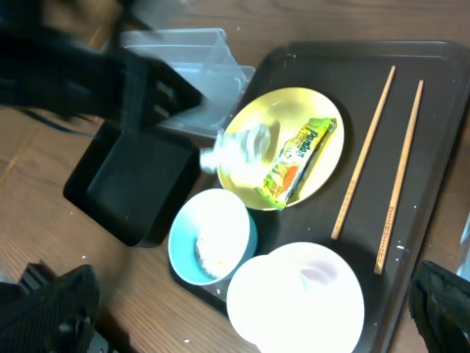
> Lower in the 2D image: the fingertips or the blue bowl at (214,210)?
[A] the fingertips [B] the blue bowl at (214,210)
A
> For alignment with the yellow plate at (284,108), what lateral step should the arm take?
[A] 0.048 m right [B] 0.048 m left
A
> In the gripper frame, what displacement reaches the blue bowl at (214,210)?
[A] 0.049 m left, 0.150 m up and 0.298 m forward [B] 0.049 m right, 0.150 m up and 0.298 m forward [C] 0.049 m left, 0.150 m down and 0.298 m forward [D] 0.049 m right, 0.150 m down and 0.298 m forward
C
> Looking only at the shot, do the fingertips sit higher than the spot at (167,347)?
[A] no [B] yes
B
